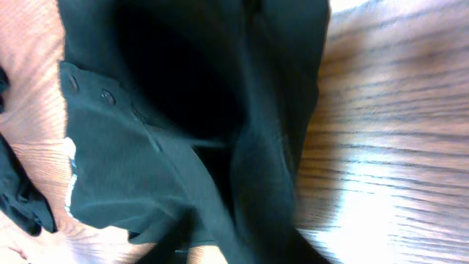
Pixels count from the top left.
Judging by the wrist camera, the tool tip reaches alignment with the dark fabric @ column 189, row 72 by moving up.
For the fingers to line up with the dark fabric @ column 189, row 72, the hand should shift 1.0 in to the left.
To be level with the dark fabric @ column 189, row 72, the gripper must still advance 2.8 in.
